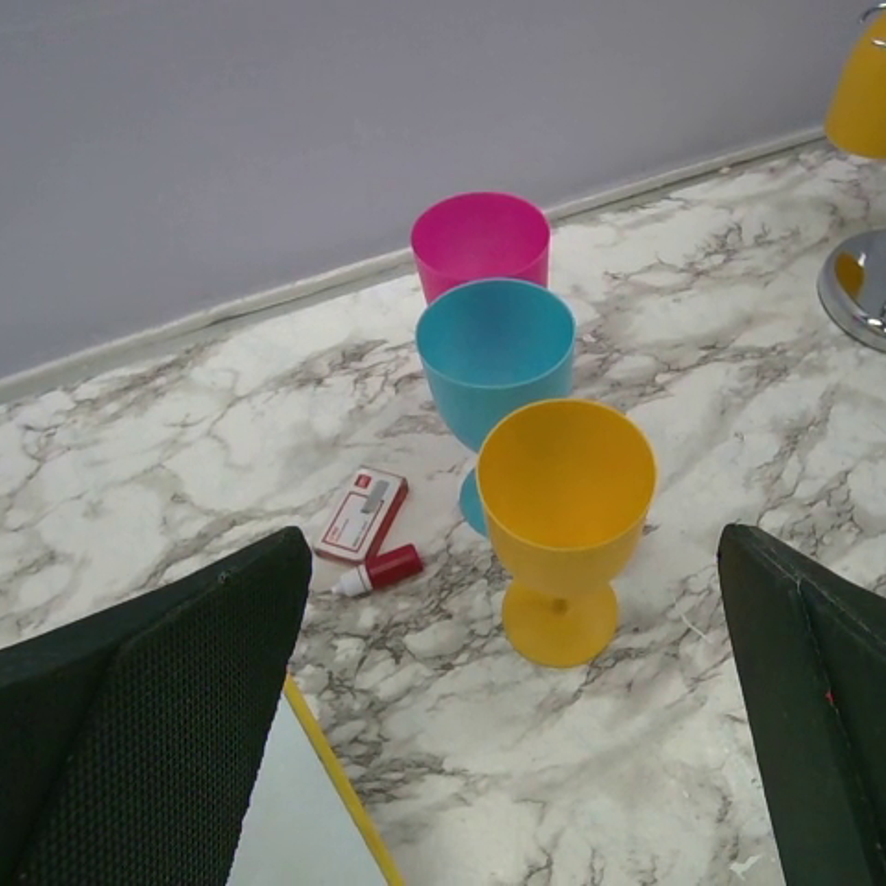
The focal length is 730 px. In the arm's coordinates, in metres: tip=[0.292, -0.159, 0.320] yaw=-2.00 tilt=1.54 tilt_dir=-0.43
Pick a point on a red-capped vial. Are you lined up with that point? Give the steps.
Red-capped vial: pixel (384, 571)
Where the gripper would land, going straight down: (542, 832)
Gap right in the image ≈ -0.100 m
Gap up in the image ≈ 0.151 m
Image right, in the arm's axes = (cos(yaw), sin(yaw)) = (cos(-2.00), sin(-2.00)) = (-0.416, -0.909)
Image up, in the arm's axes = (-sin(yaw), cos(yaw)) = (0.909, -0.416)
Move = gap right * image right + gap up * image up = -0.100 * (-0.416, -0.909) + 0.151 * (0.909, -0.416) = (0.179, 0.028) m
Goal = tip + move = (0.292, -0.159) + (0.179, 0.028) = (0.471, -0.131) m
Length of the move = sqrt(0.179^2 + 0.028^2) = 0.181 m
Lined up (within 0.02 m)? 0.181 >= 0.02, so no
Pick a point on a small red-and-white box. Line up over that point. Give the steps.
Small red-and-white box: pixel (364, 515)
Where the gripper would land, going straight down: (542, 832)
Gap right in the image ≈ -0.119 m
Gap up in the image ≈ 0.193 m
Image right, in the arm's axes = (cos(yaw), sin(yaw)) = (cos(-2.00), sin(-2.00)) = (-0.416, -0.909)
Image up, in the arm's axes = (-sin(yaw), cos(yaw)) = (0.909, -0.416)
Move = gap right * image right + gap up * image up = -0.119 * (-0.416, -0.909) + 0.193 * (0.909, -0.416) = (0.225, 0.028) m
Goal = tip + move = (0.292, -0.159) + (0.225, 0.028) = (0.517, -0.131) m
Length of the move = sqrt(0.225^2 + 0.028^2) = 0.227 m
Lined up to begin with (within 0.02 m)? 0.227 >= 0.02, so no
